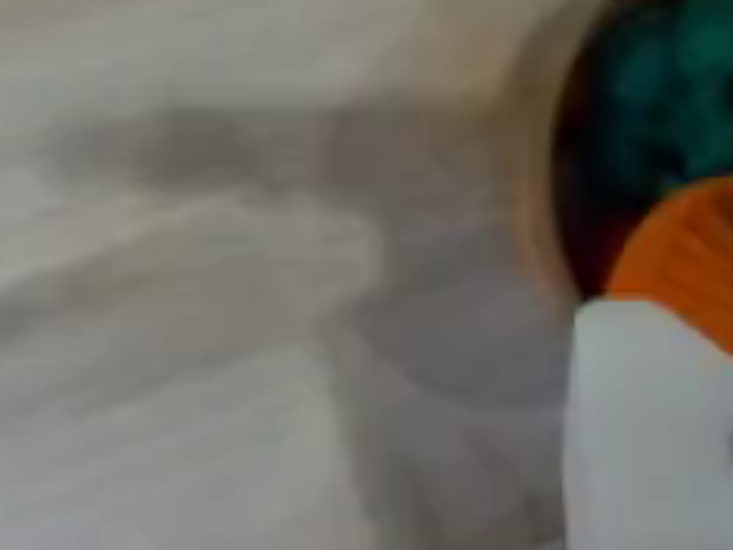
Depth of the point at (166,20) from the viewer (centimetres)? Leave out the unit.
38.5

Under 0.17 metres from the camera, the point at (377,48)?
no

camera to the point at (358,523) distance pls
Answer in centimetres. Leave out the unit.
36.5

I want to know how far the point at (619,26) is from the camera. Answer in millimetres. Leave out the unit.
329

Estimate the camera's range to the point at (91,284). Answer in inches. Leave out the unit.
14.6

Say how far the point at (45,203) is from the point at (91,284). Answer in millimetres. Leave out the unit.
30

